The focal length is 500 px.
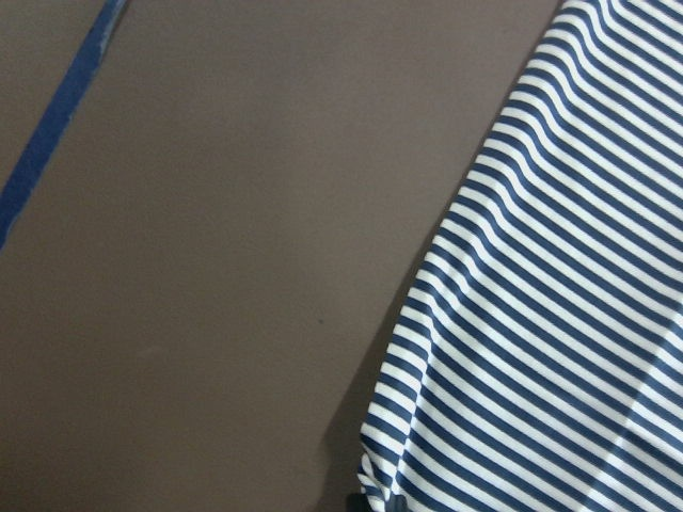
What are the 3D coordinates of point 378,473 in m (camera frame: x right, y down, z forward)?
(0.011, 0.067, 0.154)

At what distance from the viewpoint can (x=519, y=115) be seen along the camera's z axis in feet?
0.558

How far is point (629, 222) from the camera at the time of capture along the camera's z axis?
169mm

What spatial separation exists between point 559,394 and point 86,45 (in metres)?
0.204

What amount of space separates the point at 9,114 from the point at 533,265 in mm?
191

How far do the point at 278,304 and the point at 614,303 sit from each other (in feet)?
0.370

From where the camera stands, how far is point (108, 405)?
16.5cm

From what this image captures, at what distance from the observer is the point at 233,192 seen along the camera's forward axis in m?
0.172

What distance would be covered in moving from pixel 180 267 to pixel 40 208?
0.054 metres

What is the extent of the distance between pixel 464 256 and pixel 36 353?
148mm

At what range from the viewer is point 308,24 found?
0.583 feet

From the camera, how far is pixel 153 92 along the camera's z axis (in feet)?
0.578

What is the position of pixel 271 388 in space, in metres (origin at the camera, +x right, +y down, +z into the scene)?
(-0.023, 0.043, 0.165)

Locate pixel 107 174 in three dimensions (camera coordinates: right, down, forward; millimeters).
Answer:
(-82, -30, 173)

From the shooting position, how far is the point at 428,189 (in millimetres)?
170

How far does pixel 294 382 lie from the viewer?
16.5 centimetres

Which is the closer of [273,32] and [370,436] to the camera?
[370,436]

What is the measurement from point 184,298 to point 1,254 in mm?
66

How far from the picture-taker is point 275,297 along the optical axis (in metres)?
0.168
